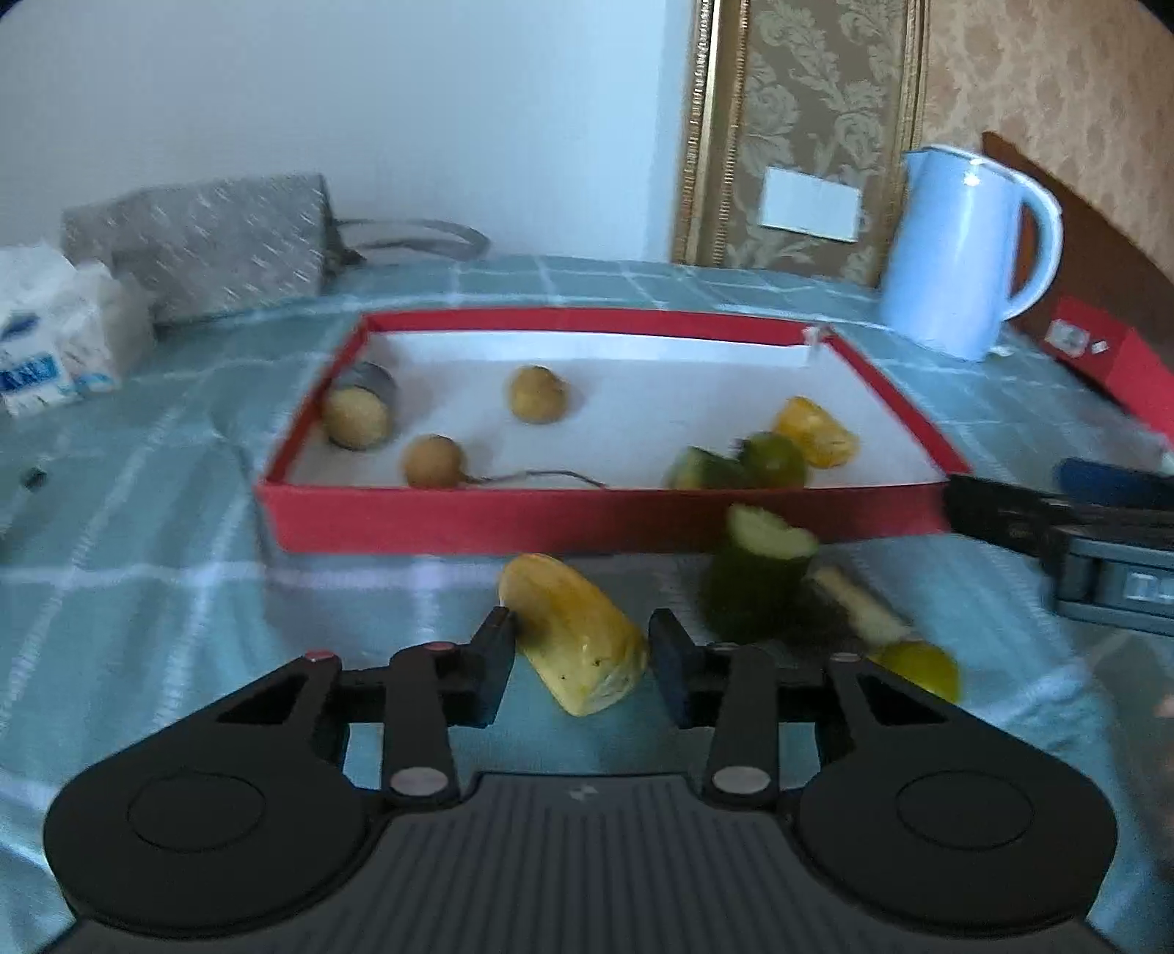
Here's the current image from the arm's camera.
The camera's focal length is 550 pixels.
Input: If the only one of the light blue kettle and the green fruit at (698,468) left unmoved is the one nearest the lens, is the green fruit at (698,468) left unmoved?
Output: yes
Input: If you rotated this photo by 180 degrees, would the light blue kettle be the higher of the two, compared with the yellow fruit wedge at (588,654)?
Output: no
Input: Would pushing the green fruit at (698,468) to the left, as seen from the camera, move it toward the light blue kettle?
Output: no
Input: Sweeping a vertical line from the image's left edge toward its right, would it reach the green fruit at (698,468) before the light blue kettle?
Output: yes
